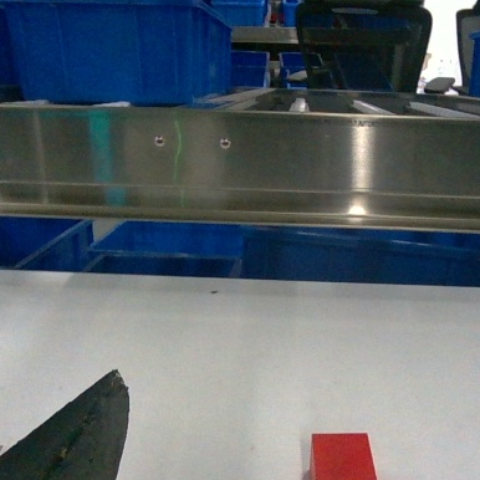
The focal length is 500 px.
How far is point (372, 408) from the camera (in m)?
0.376
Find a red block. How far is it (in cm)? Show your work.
Position in the image: (343, 469)
Opposite edges: (311, 476), (375, 474)
Apparent size = √((375 - 311)² + (476 - 474)²) = 64 px
Actual size ≈ 3.5 cm
Depth = focal length · actual size / apparent size = 500 · 3.5 / 64 = 27.3 cm
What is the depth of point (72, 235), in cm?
130.0
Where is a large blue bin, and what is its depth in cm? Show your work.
Position in the image: (144, 50)
Opposite edges: (14, 46), (229, 53)
Apparent size = √((229 - 14)² + (53 - 46)²) = 215 px
Actual size ≈ 38.8 cm
Depth = focal length · actual size / apparent size = 500 · 38.8 / 215 = 90.2 cm
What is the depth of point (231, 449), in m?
0.338
